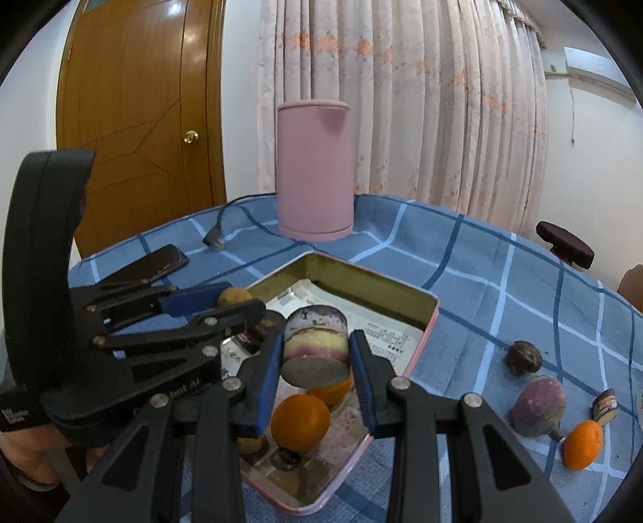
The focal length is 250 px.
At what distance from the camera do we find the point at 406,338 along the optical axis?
21.5cm

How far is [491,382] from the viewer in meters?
0.17

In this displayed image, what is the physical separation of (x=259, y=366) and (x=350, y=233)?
1.197ft

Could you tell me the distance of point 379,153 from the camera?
3.385 ft

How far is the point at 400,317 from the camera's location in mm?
235

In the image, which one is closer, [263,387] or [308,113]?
[263,387]

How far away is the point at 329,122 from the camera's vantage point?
30.7cm

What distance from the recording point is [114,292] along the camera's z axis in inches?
4.81

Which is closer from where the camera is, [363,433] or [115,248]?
[363,433]

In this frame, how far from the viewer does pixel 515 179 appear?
1.39 meters

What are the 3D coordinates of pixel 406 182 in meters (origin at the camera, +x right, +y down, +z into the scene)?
(0.478, -0.480, 1.146)

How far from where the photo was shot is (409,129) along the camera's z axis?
3.272 feet

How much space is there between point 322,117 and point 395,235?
23.0 cm

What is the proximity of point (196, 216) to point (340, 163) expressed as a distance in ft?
0.92

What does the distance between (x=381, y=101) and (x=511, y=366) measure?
45.30 inches

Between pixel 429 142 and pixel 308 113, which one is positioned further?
pixel 429 142

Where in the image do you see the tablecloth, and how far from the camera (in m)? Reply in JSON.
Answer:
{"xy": [482, 282], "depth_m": 0.290}

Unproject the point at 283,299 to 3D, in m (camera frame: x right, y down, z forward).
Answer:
(-0.032, 0.026, 0.259)
